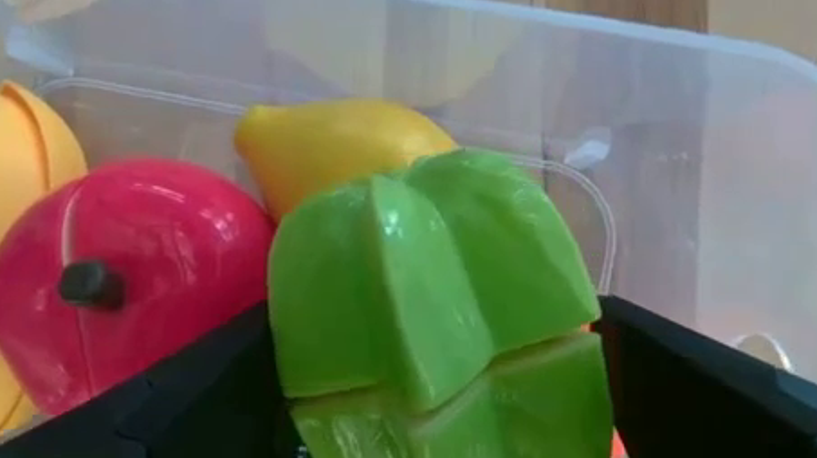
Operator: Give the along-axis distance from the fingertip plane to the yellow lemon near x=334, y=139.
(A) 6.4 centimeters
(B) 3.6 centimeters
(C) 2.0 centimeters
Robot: C
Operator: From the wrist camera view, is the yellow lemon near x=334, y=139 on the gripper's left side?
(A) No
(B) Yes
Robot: B
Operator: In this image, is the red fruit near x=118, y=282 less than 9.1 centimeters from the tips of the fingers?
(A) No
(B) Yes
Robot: B
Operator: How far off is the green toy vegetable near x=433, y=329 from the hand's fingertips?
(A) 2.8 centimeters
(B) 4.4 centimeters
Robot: A
